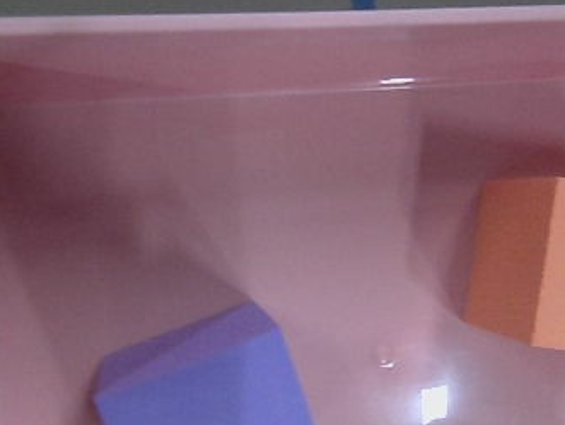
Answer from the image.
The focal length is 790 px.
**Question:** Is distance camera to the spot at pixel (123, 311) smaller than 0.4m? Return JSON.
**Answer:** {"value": true}

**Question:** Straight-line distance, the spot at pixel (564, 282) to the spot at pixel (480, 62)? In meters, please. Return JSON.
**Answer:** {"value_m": 0.082}

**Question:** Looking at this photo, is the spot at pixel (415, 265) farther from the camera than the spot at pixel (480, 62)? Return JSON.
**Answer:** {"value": true}

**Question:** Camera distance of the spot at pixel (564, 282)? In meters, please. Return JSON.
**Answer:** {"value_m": 0.274}

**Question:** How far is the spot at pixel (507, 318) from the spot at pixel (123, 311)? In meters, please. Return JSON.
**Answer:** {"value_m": 0.143}

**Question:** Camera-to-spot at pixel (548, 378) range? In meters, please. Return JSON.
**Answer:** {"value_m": 0.328}

